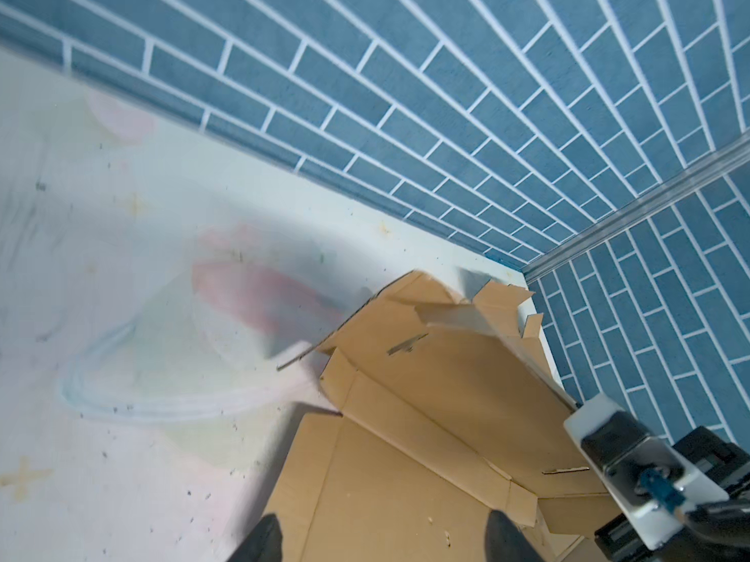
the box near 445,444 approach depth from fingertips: 25.5 cm.
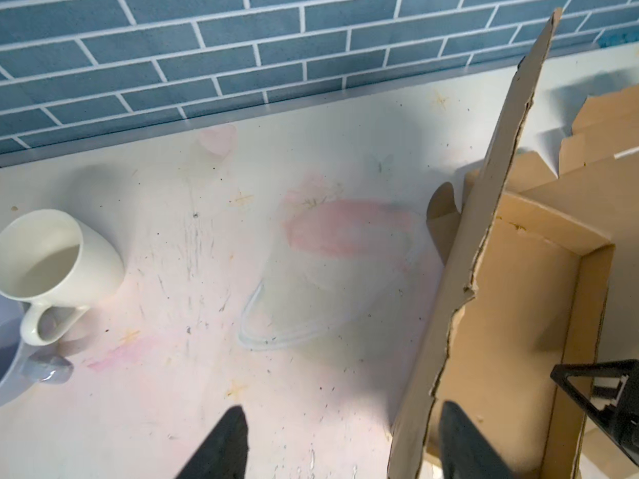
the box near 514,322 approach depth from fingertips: 25.9 cm.
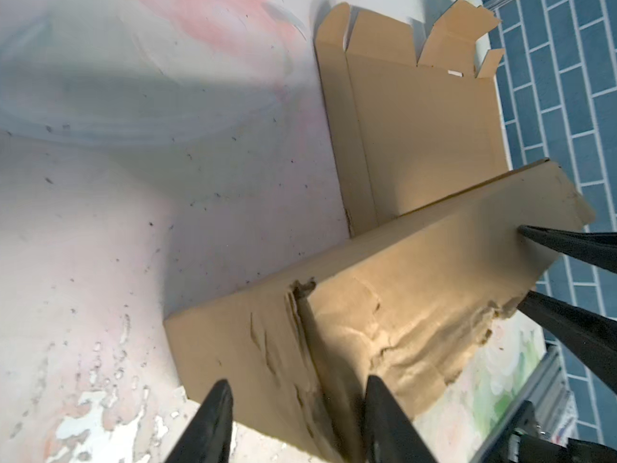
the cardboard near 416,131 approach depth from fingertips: 38.2 cm.
